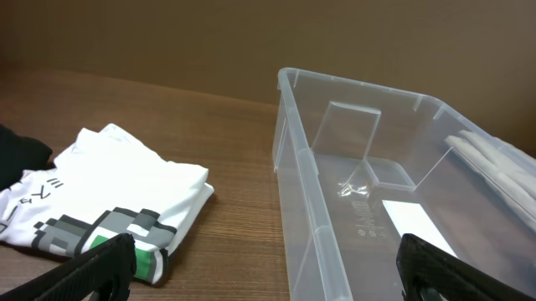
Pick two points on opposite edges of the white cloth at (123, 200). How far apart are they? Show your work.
Real size ≈ 18.1 cm
Endpoints: (24, 174), (193, 220)
Apparent size = √((193 − 24)² + (220 − 174)²) = 175 px
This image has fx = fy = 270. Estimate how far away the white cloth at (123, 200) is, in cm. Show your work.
Depth = focal length × real size / apparent size = 270 × 18.1 / 175 = 27.9 cm
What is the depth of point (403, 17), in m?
0.53
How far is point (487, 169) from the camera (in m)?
0.33
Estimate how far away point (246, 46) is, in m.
0.54
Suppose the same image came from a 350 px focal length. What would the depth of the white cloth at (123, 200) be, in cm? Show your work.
Depth = focal length × real size / apparent size = 350 × 18.1 / 175 = 36.2 cm
